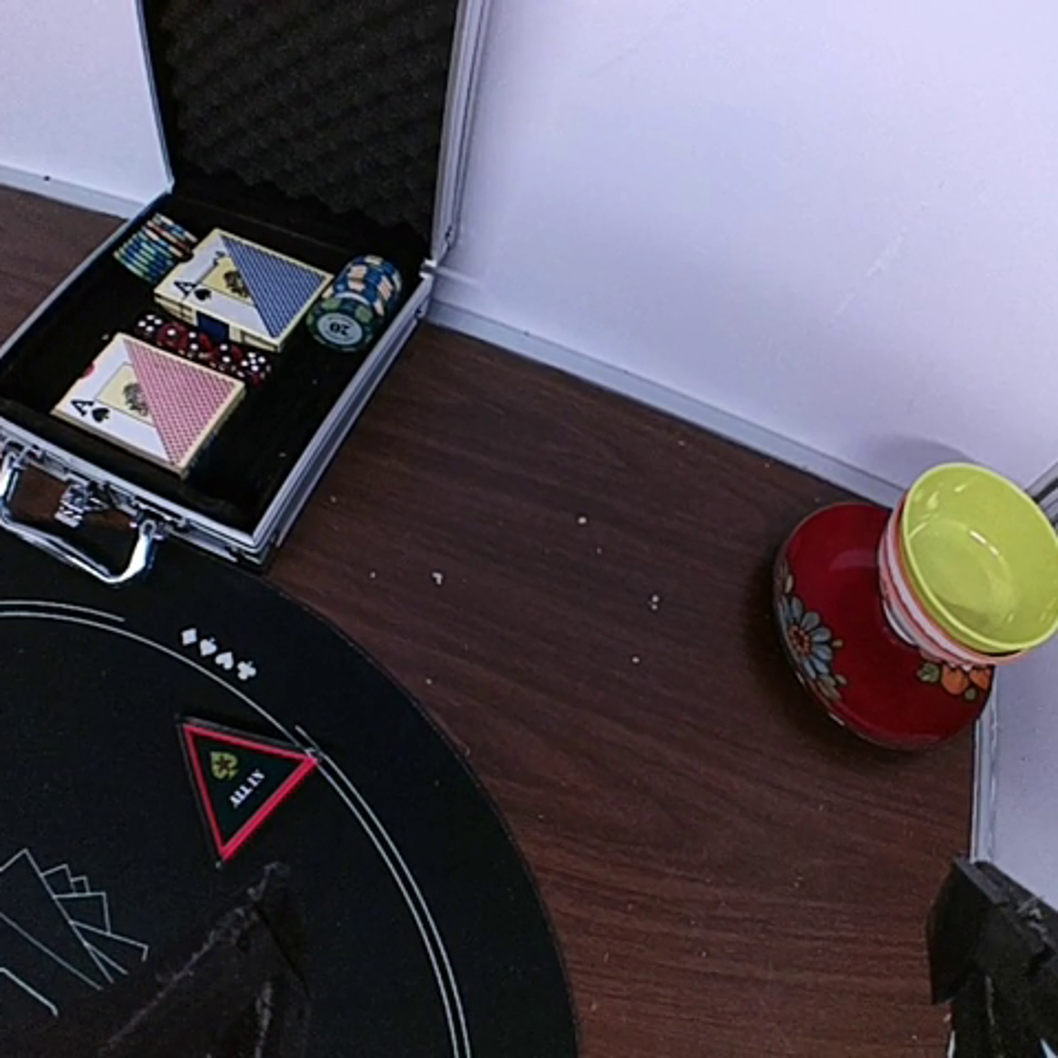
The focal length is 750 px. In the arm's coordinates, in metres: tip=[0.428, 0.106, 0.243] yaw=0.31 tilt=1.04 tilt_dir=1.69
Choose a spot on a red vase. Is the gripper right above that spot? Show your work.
Red vase: at (895, 695)
Spot straight below the gripper: (465, 952)
Error right in the picture ~ 0.229 m
Error up in the picture ~ 0.134 m
Picture right, in the arm's axes = (cos(yaw), sin(yaw)) = (cos(0.31), sin(0.31)) = (0.952, 0.305)
Picture up, in the arm's axes = (-sin(yaw), cos(yaw)) = (-0.305, 0.952)
Move = error right * picture right + error up * picture up = 0.229 * (0.952, 0.305) + 0.134 * (-0.305, 0.952) = (0.177, 0.197) m
Target = tip + move = (0.428, 0.106) + (0.177, 0.197) = (0.605, 0.303) m
Distance to move = sqrt(0.177**2 + 0.197**2) = 0.265 m
Lined up (within 0.02 m)? 0.265 >= 0.02, so no
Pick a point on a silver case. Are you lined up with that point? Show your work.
Silver case: at (91, 490)
Spot straight below the gripper: (465, 952)
Error right in the picture ~ -0.205 m
Error up in the picture ~ 0.178 m
Picture right, in the arm's axes = (cos(yaw), sin(yaw)) = (cos(0.31), sin(0.31)) = (0.952, 0.305)
Picture up, in the arm's axes = (-sin(yaw), cos(yaw)) = (-0.305, 0.952)
Move = error right * picture right + error up * picture up = -0.205 * (0.952, 0.305) + 0.178 * (-0.305, 0.952) = (-0.249, 0.107) m
Target = tip + move = (0.428, 0.106) + (-0.249, 0.107) = (0.179, 0.213) m
Distance to move = sqrt((-0.249)**2 + 0.107**2) = 0.271 m
Lined up (within 0.02 m)? 0.271 >= 0.02, so no
